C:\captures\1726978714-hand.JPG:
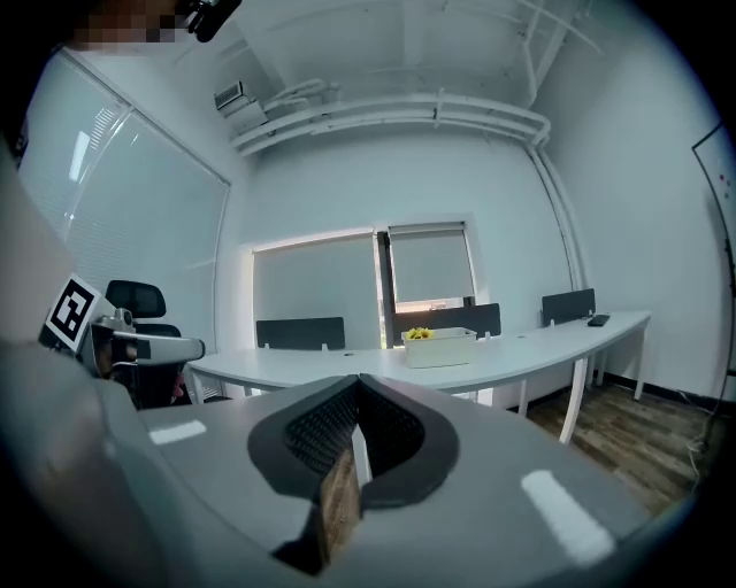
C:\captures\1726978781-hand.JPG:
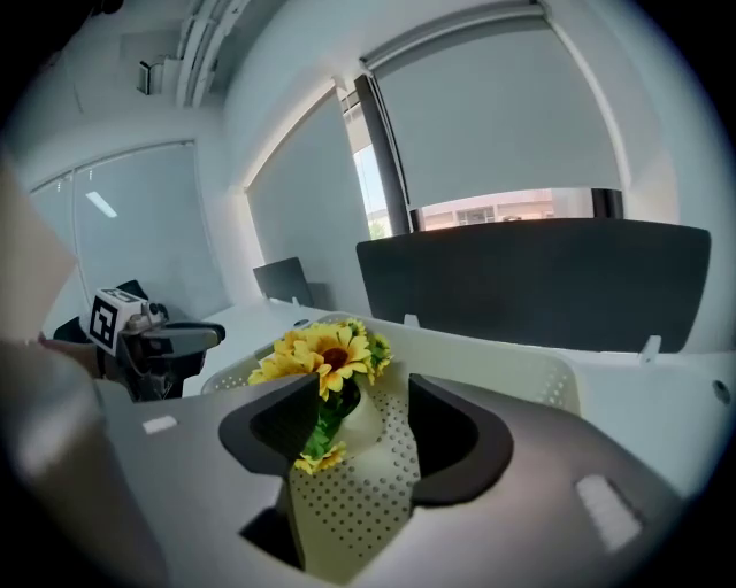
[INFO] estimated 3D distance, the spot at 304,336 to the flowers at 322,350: 0.03 meters.
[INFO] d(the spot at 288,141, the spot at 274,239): 0.65 meters.
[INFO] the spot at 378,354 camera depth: 0.21 meters.
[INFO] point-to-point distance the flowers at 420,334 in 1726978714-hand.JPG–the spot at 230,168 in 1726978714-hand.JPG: 2.21 meters.
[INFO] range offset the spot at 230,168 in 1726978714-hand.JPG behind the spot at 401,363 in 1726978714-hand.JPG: 0.42 meters.
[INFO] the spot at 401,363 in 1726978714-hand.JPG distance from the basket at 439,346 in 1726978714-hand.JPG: 0.23 meters.
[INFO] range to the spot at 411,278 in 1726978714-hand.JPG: 1.41 meters.
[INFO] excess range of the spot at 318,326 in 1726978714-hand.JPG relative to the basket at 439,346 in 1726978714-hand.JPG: 0.52 meters.
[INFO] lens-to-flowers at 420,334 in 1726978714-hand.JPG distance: 0.84 meters.
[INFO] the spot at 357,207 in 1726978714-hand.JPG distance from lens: 1.37 meters.
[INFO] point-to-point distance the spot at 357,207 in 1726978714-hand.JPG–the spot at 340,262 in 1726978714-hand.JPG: 0.49 meters.
